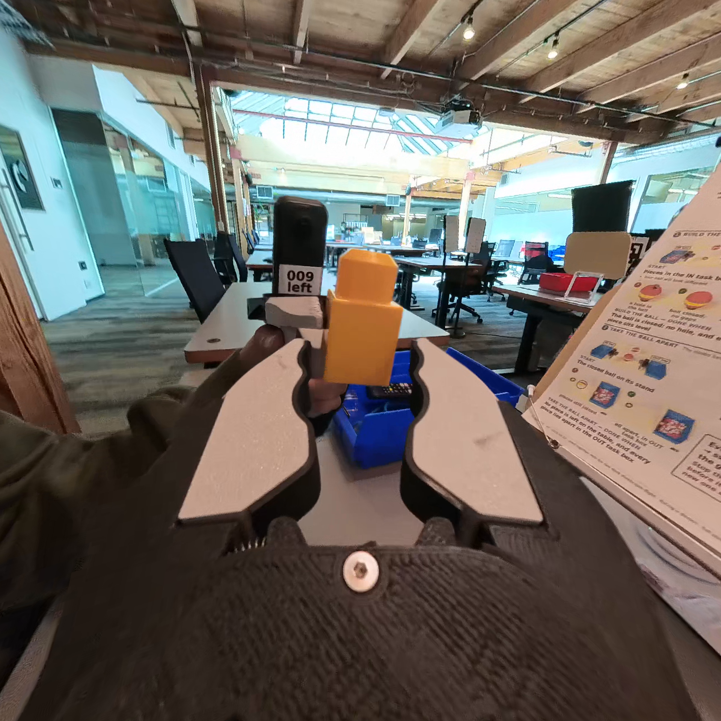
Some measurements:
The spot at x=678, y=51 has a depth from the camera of 13.3ft.
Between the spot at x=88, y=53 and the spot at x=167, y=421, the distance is 18.9ft.
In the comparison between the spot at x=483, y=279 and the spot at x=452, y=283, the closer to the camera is the spot at x=452, y=283.
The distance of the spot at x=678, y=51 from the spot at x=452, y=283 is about 15.0ft.
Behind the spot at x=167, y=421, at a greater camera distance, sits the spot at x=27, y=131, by 10.3ft.
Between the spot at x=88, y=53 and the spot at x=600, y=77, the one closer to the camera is the spot at x=88, y=53.
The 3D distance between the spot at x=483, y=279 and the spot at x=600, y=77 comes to 12.8ft.
